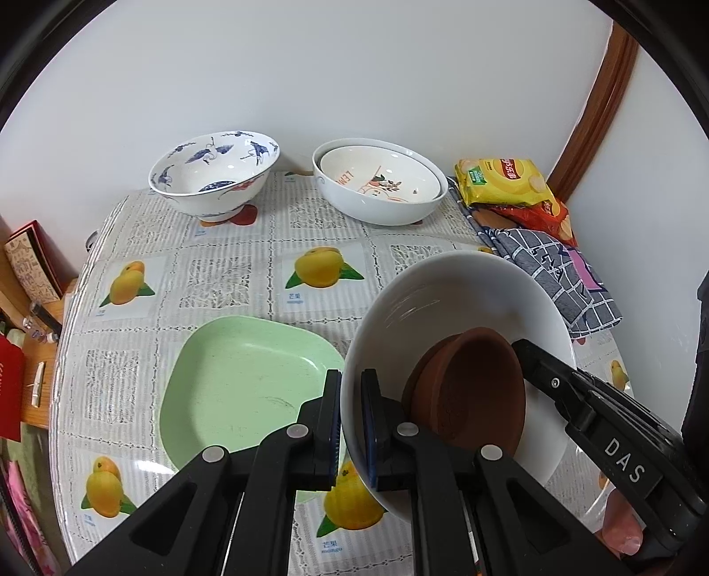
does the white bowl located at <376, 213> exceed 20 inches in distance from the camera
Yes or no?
no
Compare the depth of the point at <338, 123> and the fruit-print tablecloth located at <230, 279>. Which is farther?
That would be the point at <338, 123>.
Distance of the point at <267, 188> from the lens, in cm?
I'd estimate 38.2 centimetres.
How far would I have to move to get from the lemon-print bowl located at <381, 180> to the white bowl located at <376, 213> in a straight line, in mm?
approx 139 millimetres
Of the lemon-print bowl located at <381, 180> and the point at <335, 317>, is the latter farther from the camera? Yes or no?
no
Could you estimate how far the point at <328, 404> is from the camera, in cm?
Around 8.9 centimetres.
